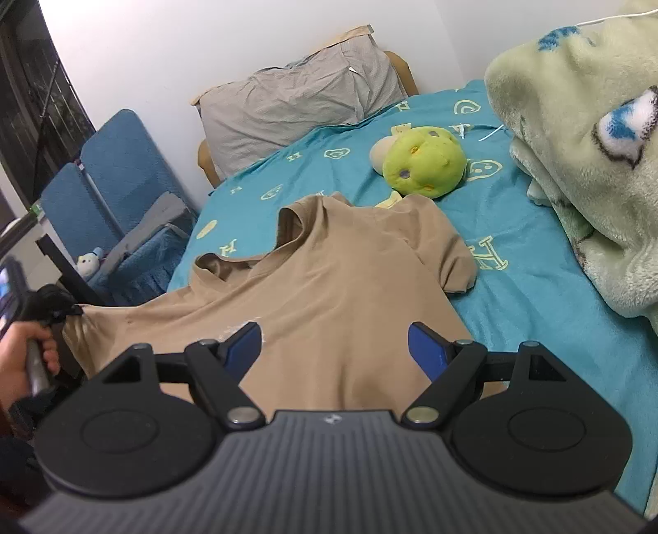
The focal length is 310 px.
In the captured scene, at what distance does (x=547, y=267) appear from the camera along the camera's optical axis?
0.25 m

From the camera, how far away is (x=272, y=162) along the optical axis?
2.861ft

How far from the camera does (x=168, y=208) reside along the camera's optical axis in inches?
40.57

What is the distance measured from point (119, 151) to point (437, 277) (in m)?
1.43

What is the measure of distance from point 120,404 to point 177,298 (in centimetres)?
42.9

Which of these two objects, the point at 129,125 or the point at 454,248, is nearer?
the point at 454,248

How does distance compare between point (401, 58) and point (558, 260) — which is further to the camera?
point (401, 58)

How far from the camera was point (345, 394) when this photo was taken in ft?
0.74

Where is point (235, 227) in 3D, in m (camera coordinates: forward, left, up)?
(0.643, 0.216, 0.065)

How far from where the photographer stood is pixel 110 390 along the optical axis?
54 mm

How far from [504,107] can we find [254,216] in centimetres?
53.0

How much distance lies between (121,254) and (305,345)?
93.6 cm

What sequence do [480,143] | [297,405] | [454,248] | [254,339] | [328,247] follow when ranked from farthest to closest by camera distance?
[480,143] → [328,247] → [454,248] → [297,405] → [254,339]

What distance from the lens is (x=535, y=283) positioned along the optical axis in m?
0.24

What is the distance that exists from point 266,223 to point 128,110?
107.4 centimetres

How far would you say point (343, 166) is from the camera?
623 mm

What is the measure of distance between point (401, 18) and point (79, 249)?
1804 mm

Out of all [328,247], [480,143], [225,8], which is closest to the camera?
[328,247]

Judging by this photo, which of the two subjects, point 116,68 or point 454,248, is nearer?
point 454,248

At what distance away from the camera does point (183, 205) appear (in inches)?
40.23

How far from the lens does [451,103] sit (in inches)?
27.62

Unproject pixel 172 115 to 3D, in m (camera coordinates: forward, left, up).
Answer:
(1.076, 0.694, 0.605)

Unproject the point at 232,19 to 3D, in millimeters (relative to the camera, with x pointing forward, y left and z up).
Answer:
(877, 399, 924)
